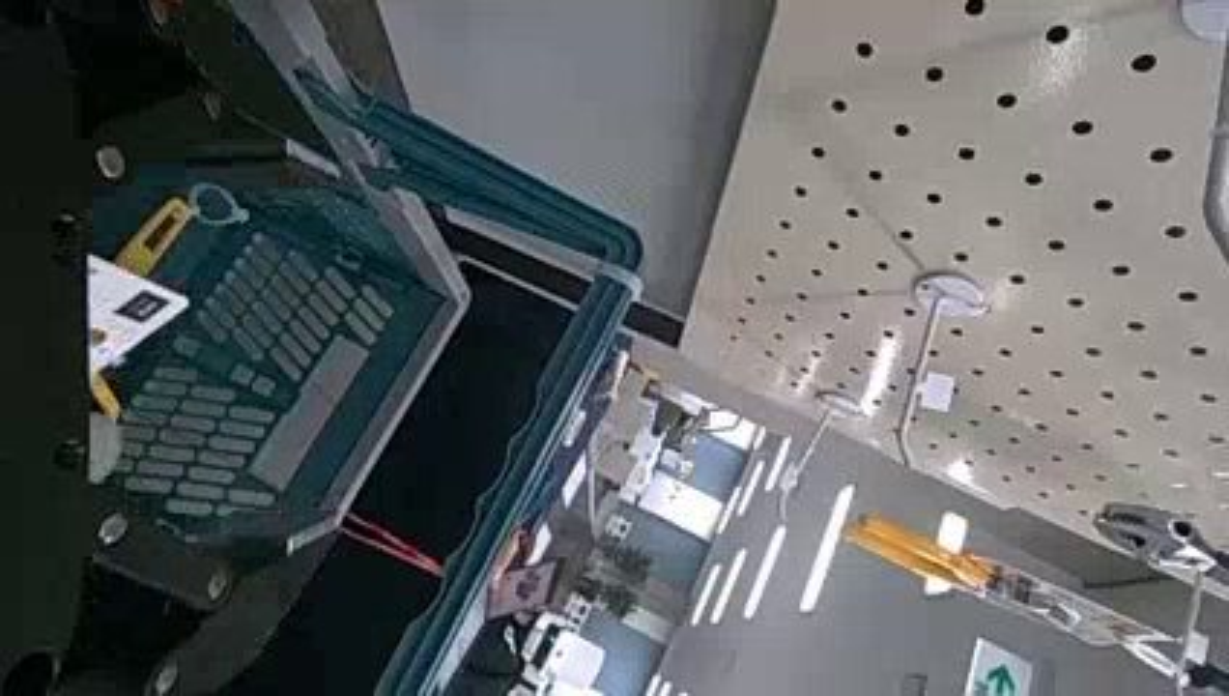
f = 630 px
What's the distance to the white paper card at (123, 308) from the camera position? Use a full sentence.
Measured from the camera, the white paper card at (123, 308) is 25.7cm away.
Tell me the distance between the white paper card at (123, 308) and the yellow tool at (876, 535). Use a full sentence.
A string stretched from the white paper card at (123, 308) to the yellow tool at (876, 535) would measure 44.6cm.
